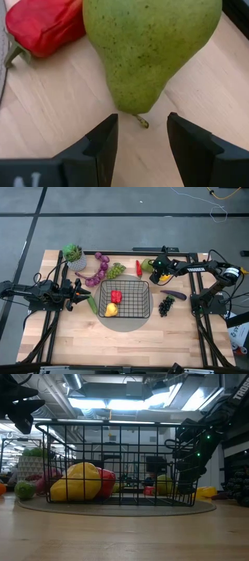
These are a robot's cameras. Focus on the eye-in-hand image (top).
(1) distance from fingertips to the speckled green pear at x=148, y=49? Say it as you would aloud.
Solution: Five centimetres
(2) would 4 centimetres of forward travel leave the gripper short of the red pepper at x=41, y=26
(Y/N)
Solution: N
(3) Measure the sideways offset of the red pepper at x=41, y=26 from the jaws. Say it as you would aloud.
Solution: Left seven centimetres
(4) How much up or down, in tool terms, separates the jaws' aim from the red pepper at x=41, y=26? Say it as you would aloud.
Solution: Up six centimetres
